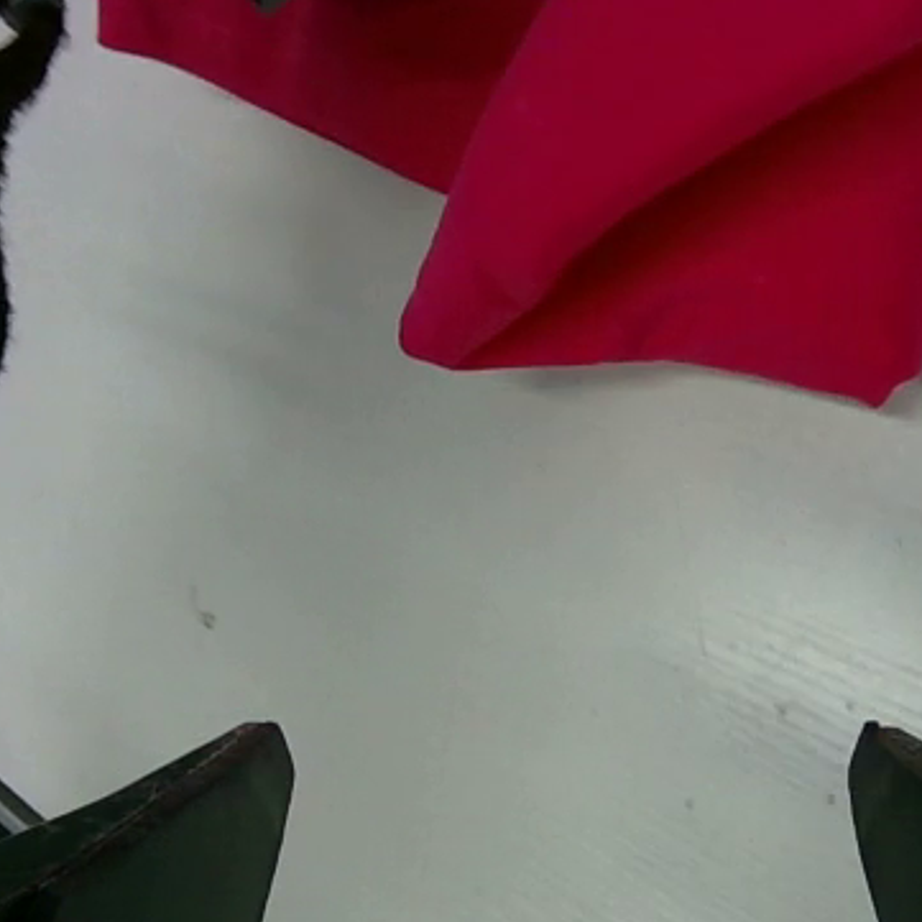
What's the sideways correction so the jaws line up with the cloth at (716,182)? -> Right: 3.5 cm
Tell me the along-axis distance from the gripper's tips to the cloth. -> 14.6 cm
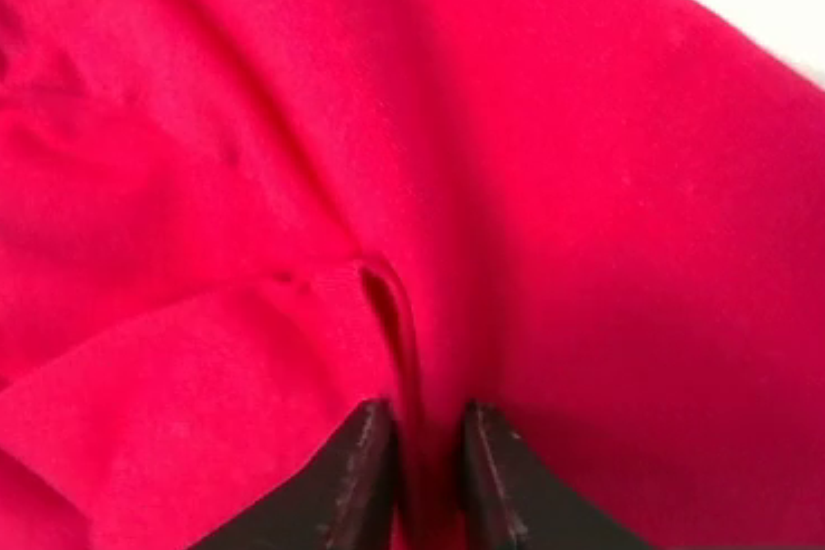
What's the sideways correction so the jaws line up with the crimson cloth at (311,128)? -> Left: 1.8 cm
Tell me the along-axis distance from the gripper's tips to the crimson cloth. -> 2.8 cm
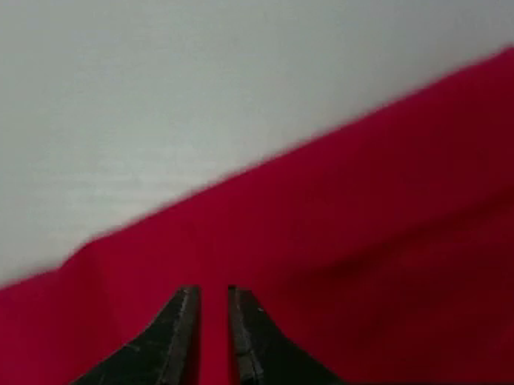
What's the sideways correction so the jaws line up with the cloth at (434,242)? -> Right: 6.7 cm
Tell me the along-axis distance from the gripper's tips to the cloth. -> 2.8 cm
